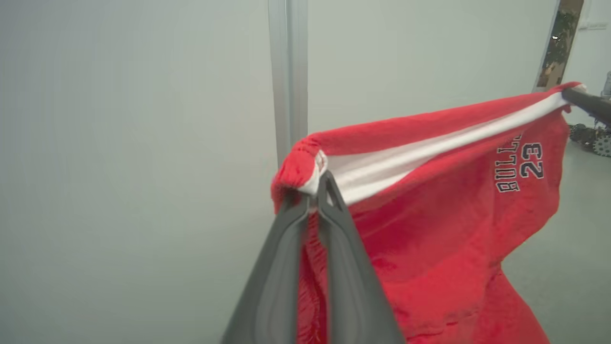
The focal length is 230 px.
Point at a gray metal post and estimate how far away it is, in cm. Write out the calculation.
Location: (287, 71)
Edges: (272, 83), (307, 82)
Apparent size = √((307 − 272)² + (83 − 82)²) = 35 px
Real size ≈ 5.7 cm
Depth = focal length × real size ÷ apparent size = 230 × 5.7 ÷ 35 = 37.5 cm
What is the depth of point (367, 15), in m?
0.380
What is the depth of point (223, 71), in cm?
30.9
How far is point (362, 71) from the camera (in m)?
0.414
